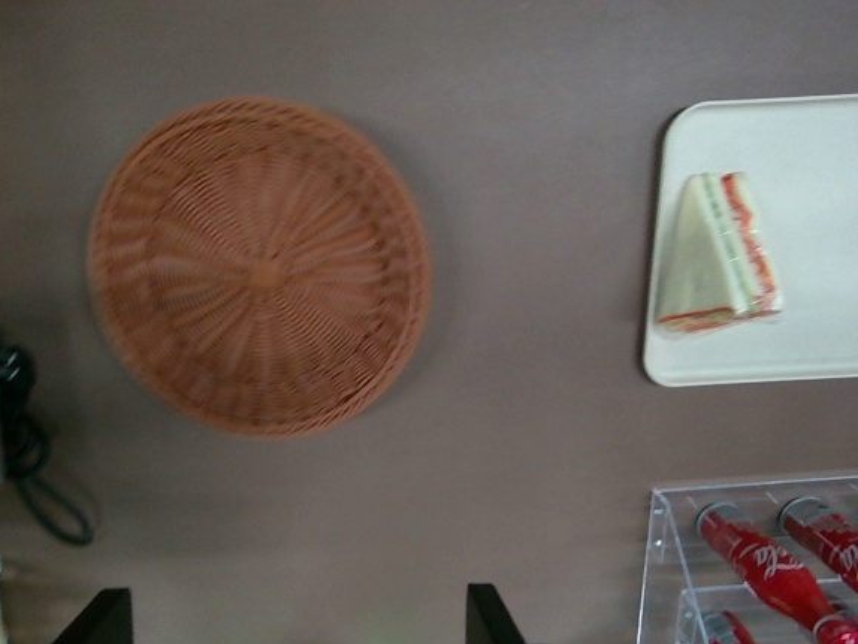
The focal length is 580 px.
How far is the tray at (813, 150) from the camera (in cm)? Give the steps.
Real size: about 26.6 cm
Edge pixels: (749, 100), (749, 381)
Size in the image = 381 - 100 = 281 px
Distance from the camera = focal length * real size / size in the image = 580 * 26.6 / 281 = 54.9 cm
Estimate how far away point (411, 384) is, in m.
0.584
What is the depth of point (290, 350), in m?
0.562
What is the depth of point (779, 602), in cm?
52.2
